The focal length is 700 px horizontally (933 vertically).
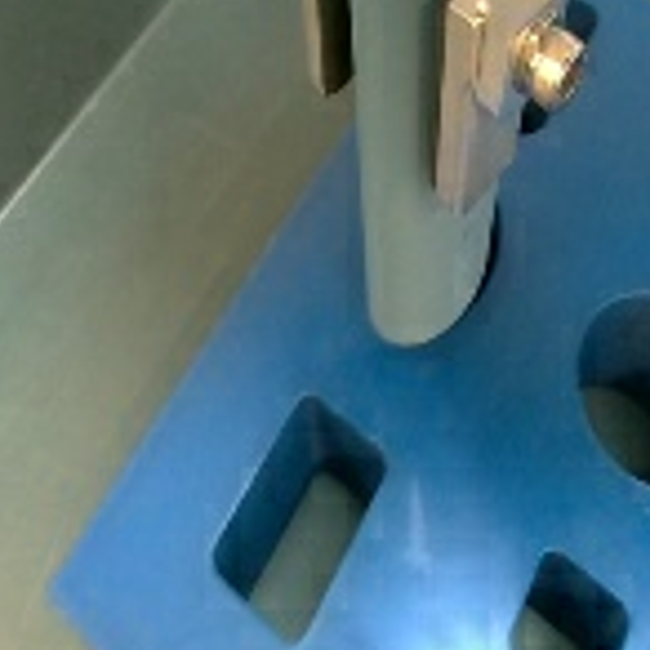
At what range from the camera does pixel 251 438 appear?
0.623ft

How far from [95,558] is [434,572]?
0.085 meters

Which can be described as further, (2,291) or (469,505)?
(2,291)

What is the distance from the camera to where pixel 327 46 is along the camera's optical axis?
14.2 centimetres

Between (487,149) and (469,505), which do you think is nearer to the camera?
(487,149)

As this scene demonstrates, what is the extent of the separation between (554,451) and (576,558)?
2.1cm

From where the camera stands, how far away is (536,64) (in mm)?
105

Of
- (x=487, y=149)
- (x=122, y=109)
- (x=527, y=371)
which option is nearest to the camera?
(x=487, y=149)

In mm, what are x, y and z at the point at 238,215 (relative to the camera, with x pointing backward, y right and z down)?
(-276, -34, -33)

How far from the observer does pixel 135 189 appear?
0.285 meters

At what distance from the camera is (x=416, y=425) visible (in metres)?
0.187

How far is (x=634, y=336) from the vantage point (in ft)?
0.682

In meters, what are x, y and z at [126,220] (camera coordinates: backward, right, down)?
(-0.279, -0.078, -0.032)

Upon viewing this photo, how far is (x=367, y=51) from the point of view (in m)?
0.126

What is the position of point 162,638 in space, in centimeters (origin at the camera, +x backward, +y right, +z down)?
(-17.4, -3.9, 5.6)

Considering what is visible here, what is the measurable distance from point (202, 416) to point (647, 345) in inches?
5.29

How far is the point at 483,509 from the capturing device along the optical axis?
6.99 inches

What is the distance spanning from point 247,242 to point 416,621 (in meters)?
0.137

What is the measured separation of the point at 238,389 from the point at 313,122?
123 millimetres

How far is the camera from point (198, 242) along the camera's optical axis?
10.73 inches

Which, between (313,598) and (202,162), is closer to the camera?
(313,598)

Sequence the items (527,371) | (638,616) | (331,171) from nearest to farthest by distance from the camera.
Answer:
1. (638,616)
2. (527,371)
3. (331,171)

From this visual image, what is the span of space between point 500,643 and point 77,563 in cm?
10.6
